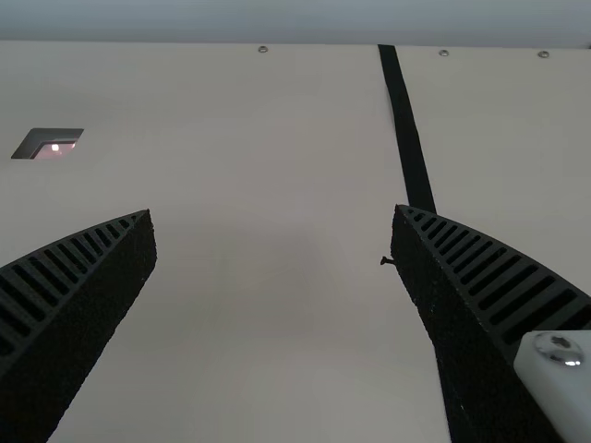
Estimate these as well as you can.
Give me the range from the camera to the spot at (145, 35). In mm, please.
564 mm.

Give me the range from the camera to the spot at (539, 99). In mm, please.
442 mm.

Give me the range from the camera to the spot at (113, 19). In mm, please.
549 mm.

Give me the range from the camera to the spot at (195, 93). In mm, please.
454 mm.

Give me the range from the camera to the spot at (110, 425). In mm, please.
233 mm.

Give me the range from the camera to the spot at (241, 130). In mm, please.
410 mm.

